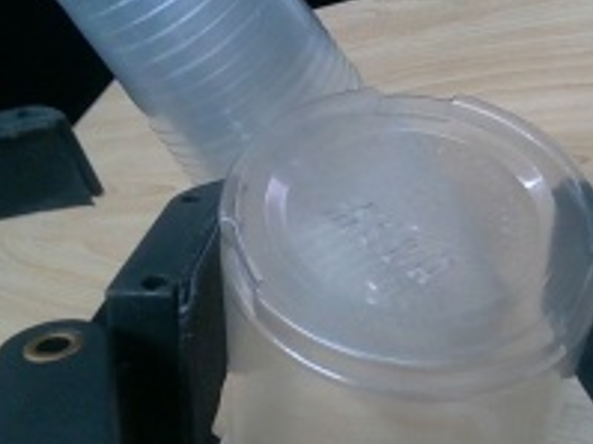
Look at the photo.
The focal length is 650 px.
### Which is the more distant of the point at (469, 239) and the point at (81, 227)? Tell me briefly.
The point at (81, 227), I'd say.

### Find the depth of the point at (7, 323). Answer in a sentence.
The point at (7, 323) sits about 17.6 inches away.

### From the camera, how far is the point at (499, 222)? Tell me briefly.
Roughly 3.4 inches from the viewpoint.

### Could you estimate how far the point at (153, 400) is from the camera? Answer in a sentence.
Its depth is about 3.0 inches.

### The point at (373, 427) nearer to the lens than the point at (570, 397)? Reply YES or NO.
YES

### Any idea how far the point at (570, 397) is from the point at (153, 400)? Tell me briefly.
~6.9 inches

